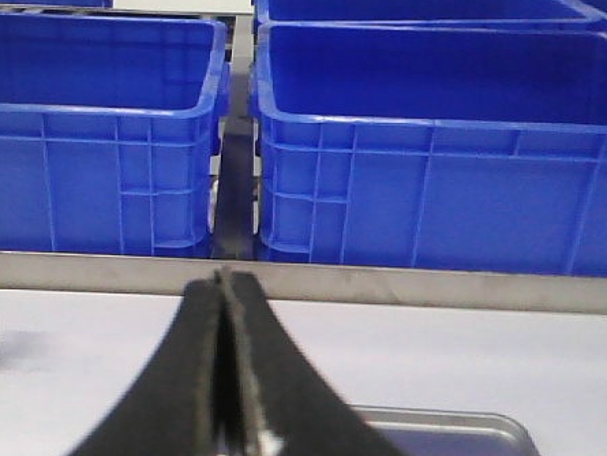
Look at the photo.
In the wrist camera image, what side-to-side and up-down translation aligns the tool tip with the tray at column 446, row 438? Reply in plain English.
You'd go 14.9 centimetres to the right and 26.5 centimetres down.
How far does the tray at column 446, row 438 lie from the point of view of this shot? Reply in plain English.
Maybe 44.2 centimetres.
